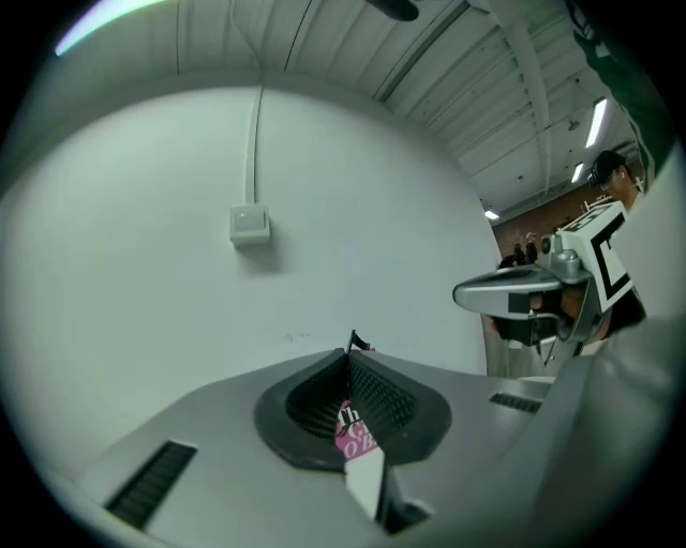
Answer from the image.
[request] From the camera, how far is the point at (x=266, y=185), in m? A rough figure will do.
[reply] 0.39 m.
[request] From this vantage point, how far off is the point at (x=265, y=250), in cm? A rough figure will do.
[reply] 36 cm.
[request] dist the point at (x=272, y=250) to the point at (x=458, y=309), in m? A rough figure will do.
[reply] 0.79 m.
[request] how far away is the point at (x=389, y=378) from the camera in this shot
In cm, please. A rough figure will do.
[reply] 7 cm.
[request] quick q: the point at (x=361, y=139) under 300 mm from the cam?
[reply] Nope.
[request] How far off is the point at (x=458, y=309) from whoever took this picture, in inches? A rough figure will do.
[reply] 25 in.
